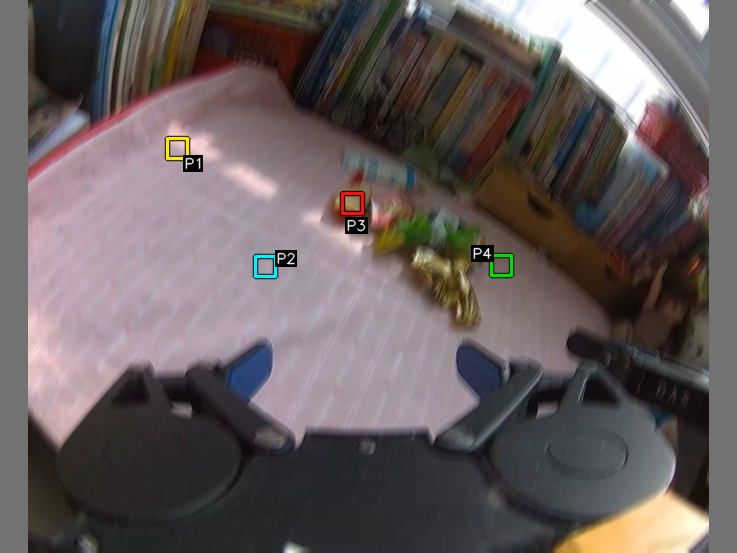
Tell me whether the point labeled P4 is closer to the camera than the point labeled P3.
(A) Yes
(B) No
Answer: B
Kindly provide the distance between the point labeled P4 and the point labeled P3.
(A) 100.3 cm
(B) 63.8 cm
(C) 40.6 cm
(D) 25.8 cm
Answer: D
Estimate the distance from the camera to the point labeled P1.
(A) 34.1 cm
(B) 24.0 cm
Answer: A
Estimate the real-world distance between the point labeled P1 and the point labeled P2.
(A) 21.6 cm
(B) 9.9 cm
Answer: A
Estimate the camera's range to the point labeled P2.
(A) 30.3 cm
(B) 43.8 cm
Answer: A
